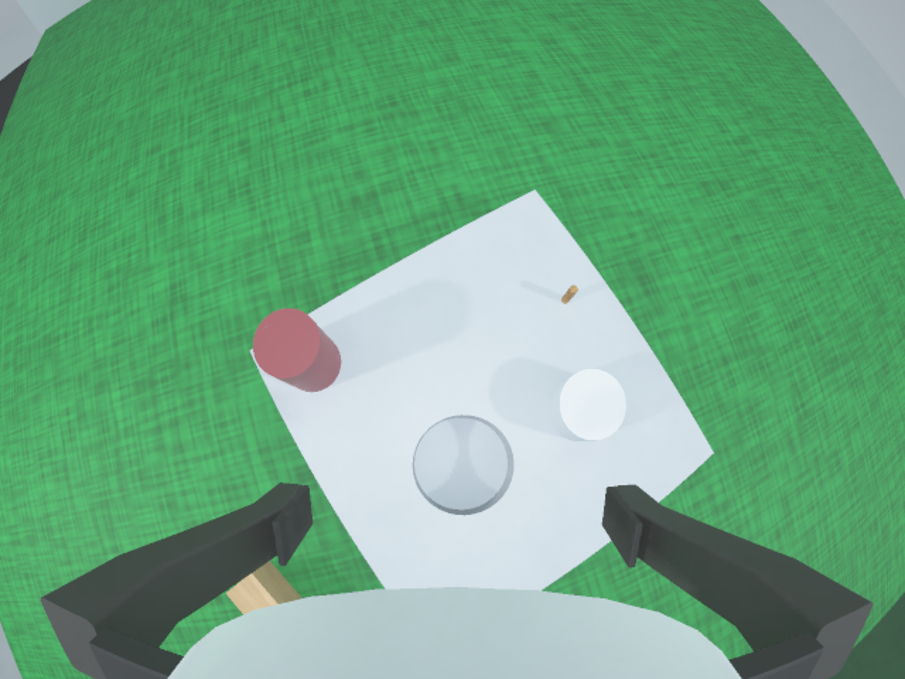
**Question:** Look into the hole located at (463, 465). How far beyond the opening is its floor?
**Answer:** 2.2 cm

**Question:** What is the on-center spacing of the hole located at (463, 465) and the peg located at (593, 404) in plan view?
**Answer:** 6.9 cm

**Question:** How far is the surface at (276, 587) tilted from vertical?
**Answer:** 0°

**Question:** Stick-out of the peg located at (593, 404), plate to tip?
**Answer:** 2.4 cm

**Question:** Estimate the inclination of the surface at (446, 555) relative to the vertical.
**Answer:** 90°

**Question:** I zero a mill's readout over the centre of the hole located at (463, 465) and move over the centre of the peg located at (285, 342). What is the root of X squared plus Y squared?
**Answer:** 9.8 cm

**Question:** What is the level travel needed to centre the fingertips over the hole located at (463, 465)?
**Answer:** 1.3 cm

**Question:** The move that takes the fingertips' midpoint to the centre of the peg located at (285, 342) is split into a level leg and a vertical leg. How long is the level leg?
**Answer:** 9.9 cm

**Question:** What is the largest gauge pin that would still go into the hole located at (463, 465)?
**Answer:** 5.3 cm

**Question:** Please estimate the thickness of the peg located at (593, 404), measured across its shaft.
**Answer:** 3.6 cm

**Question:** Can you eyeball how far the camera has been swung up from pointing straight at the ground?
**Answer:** 14°

